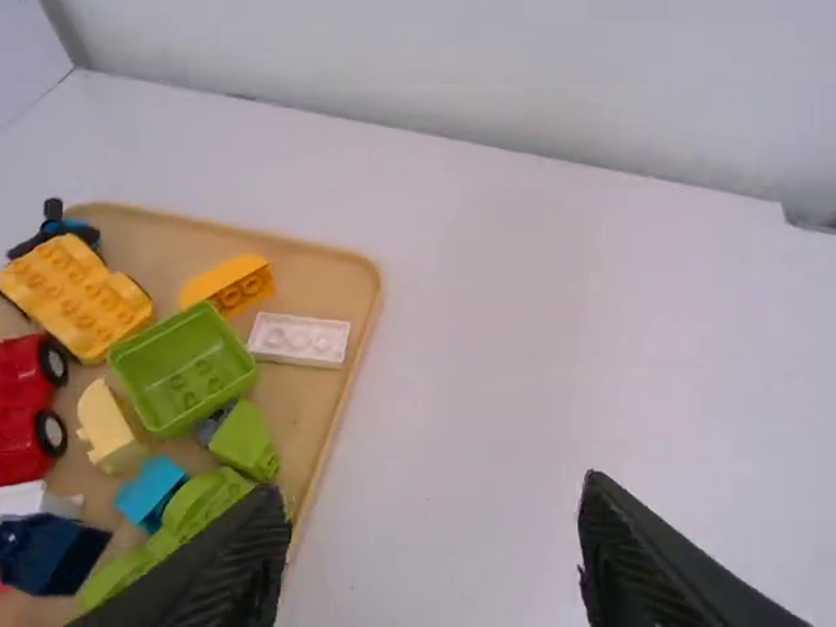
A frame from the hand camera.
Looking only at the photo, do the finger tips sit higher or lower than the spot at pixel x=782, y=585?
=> higher
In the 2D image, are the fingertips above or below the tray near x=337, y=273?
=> below
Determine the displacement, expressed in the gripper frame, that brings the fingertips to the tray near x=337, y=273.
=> 7.0 centimetres left; 6.7 centimetres down; 29.1 centimetres forward
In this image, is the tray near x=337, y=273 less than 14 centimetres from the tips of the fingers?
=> no
